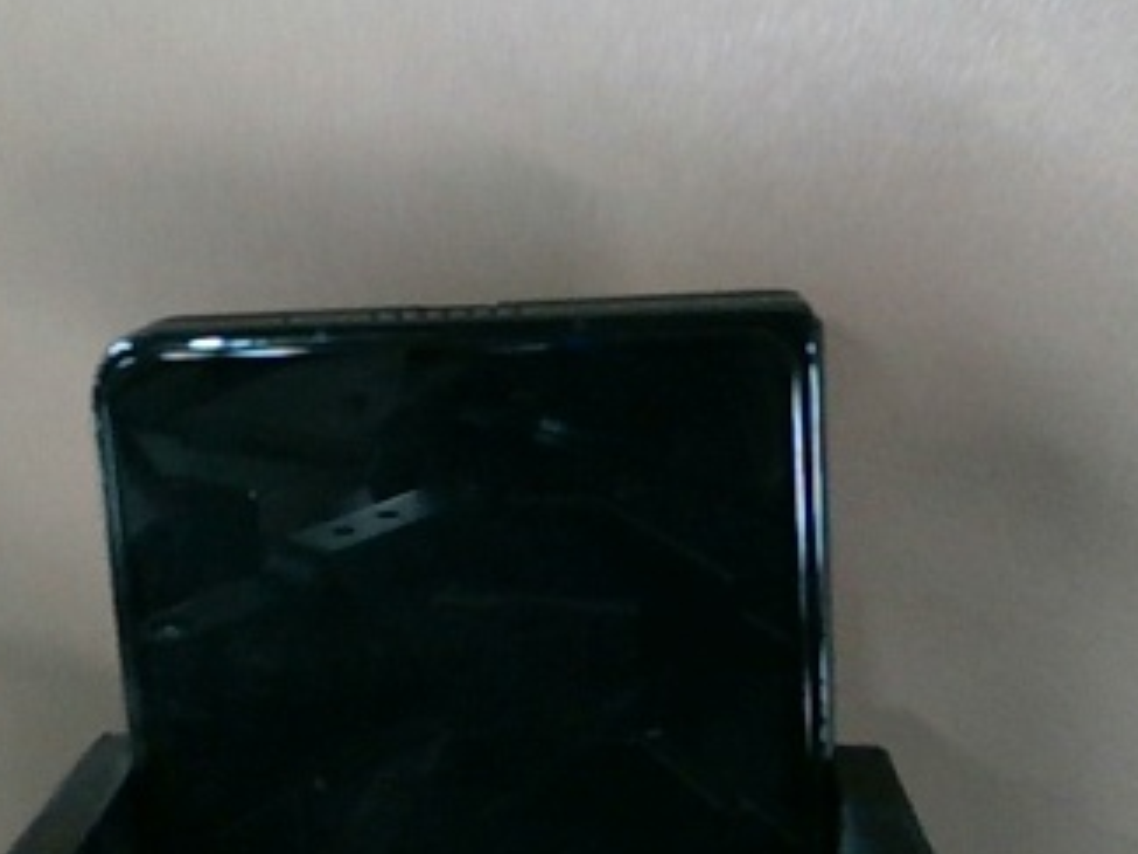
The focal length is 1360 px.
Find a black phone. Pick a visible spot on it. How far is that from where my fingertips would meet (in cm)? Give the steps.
Where the fingertips would meet: at (493, 794), depth ≈ 16.4 cm
Black phone: at (470, 572), depth ≈ 13.0 cm
Ahead = object depth - fingertip depth = 13.0 - 16.4 = -3.4 cm
Right of the fingertips ≈ 0.0 cm
Down from the fingertips ≈ -3.4 cm
Total distance = √(ahead² + right² + down²) = √((-3.4)² + 0.0² + (-3.4)²) = 4.8 cm
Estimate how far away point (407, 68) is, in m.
0.17
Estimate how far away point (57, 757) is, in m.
0.19
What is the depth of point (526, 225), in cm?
17.0
